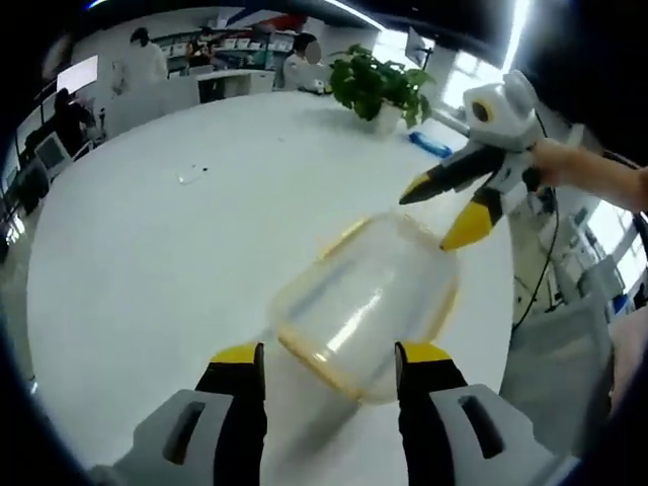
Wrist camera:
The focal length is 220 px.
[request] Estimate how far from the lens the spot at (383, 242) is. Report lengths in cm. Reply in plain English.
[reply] The distance between the lens and the spot at (383, 242) is 29.6 cm.
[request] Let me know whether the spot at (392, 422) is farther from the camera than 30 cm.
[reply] No.
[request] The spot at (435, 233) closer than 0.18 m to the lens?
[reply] No.
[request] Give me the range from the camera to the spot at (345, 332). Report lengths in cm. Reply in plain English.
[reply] The z-distance from the camera to the spot at (345, 332) is 20.0 cm.
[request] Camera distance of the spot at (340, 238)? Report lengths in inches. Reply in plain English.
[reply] The distance between the lens and the spot at (340, 238) is 11.2 in.
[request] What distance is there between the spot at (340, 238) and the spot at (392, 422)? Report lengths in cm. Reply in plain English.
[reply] From the spot at (340, 238) to the spot at (392, 422) it is 22.9 cm.
